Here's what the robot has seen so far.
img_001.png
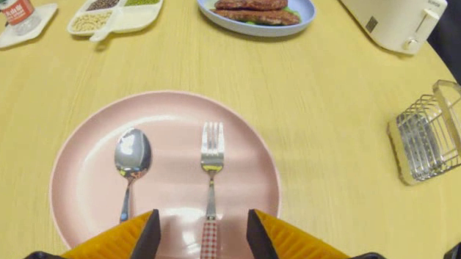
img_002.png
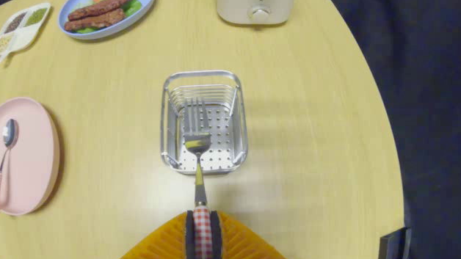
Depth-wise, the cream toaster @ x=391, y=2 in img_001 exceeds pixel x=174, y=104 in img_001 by 0.035 m.
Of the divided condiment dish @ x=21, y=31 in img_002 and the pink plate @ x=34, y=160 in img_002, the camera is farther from the divided condiment dish.
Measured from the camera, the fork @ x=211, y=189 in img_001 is 0.199 m away.
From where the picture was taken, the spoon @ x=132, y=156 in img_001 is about 0.196 m away.
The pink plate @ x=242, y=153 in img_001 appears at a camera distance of 0.213 m.
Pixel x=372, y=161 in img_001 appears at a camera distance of 0.238 m.
